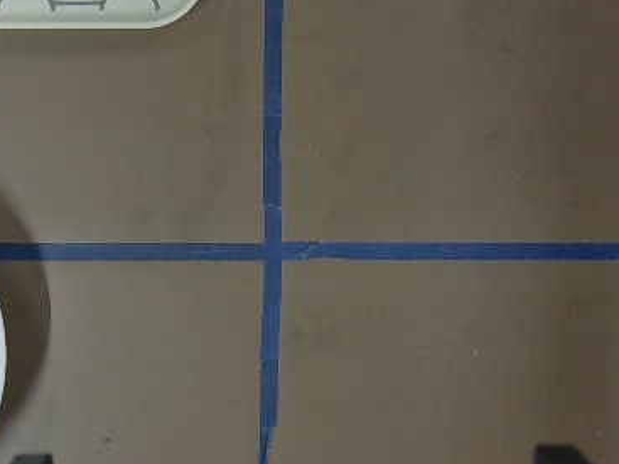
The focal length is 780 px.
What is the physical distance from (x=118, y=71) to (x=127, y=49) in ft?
0.042

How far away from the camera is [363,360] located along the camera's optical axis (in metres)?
0.460

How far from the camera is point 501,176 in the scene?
0.453 metres

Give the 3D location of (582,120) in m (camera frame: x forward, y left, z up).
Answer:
(0.454, -0.152, 0.063)

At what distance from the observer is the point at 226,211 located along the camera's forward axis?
43.6cm

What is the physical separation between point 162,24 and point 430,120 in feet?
0.516

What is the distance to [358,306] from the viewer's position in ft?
1.490

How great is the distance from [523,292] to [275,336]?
0.144 metres

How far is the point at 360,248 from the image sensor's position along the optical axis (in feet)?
1.474

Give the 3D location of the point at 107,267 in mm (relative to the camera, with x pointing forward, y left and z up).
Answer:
(432, 113, -20)

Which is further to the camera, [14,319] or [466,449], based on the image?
[466,449]

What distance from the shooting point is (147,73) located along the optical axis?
41.8 cm

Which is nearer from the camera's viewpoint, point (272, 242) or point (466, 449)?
point (272, 242)

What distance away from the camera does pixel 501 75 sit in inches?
17.49

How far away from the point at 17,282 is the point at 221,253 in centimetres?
11.5

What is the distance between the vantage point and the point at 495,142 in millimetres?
450

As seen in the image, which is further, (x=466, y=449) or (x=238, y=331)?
(x=466, y=449)

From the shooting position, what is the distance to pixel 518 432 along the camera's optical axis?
0.478 metres

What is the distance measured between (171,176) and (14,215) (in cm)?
8.9

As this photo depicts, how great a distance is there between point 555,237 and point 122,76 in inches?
10.24

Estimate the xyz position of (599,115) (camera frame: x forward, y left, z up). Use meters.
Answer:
(0.455, -0.162, 0.066)
